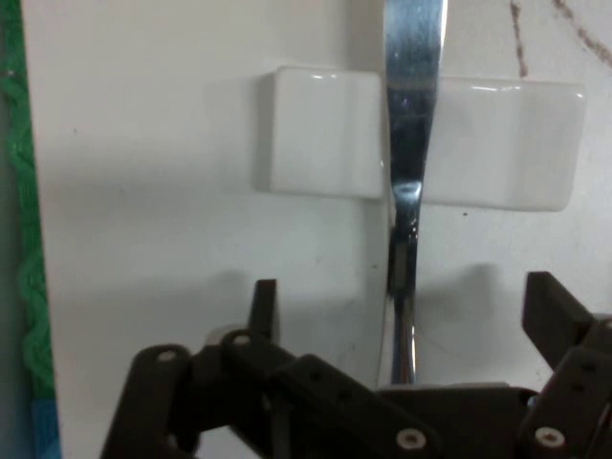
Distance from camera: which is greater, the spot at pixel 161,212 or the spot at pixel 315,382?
spot at pixel 161,212

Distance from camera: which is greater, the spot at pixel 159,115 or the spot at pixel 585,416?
spot at pixel 159,115

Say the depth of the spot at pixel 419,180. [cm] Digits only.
20

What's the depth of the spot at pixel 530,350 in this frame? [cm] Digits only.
22

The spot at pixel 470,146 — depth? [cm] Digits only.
20

